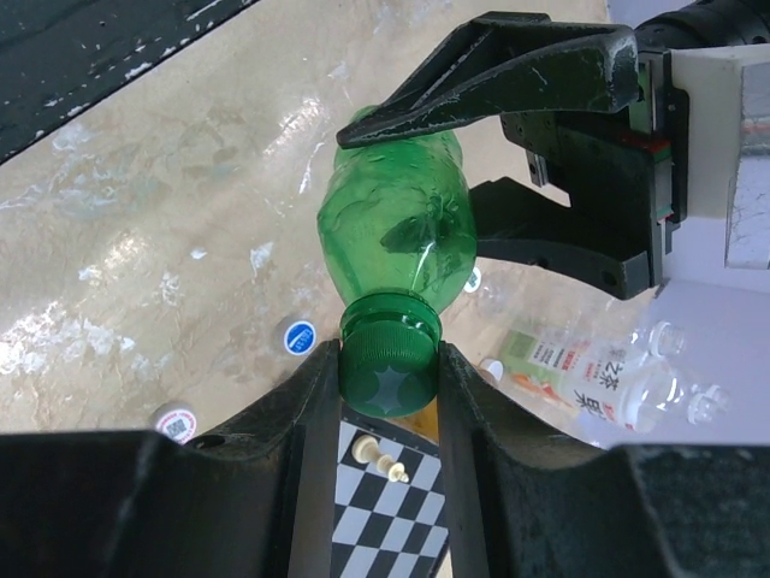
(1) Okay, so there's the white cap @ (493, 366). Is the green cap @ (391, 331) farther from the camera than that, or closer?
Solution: Closer
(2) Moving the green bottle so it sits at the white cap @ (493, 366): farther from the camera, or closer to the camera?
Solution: Farther
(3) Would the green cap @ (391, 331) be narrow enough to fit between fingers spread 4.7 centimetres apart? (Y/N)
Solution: Y
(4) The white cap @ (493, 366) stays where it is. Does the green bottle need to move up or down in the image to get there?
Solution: Down
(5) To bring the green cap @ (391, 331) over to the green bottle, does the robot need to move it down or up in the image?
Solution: Up
